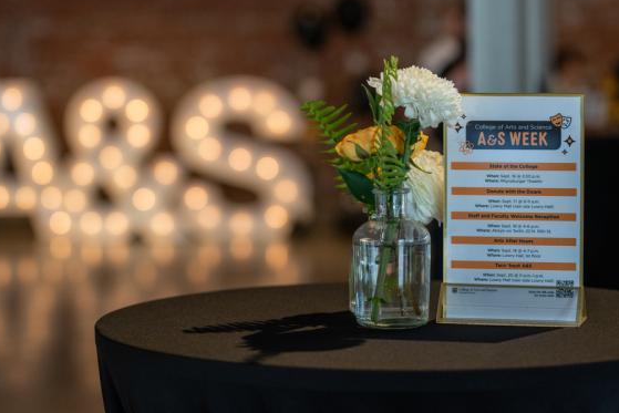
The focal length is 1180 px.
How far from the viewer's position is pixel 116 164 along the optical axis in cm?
1072

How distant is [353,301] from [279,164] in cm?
863

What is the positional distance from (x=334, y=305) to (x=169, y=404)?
0.56 metres

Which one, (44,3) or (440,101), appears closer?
(440,101)

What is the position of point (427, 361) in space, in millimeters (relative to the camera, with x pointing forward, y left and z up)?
(1708, -172, -225)

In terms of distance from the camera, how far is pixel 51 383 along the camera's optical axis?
496 centimetres

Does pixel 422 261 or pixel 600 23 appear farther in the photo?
pixel 600 23

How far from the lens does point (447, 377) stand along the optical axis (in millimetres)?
1628

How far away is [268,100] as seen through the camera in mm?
10681

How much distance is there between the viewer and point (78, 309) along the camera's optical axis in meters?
6.79

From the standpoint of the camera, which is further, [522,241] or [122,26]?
[122,26]

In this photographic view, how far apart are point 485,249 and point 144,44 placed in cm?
978

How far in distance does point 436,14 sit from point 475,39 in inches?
228

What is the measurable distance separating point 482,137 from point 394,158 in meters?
0.20

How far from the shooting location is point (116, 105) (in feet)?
36.1

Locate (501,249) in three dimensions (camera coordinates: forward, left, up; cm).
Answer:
(202, -33, -7)

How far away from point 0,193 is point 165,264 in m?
2.67

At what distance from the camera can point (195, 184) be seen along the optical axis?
36.5 ft

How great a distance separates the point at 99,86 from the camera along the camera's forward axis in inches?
442

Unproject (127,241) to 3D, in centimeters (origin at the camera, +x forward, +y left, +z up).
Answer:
(1047, 161, -31)

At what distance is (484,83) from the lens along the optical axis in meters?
5.19
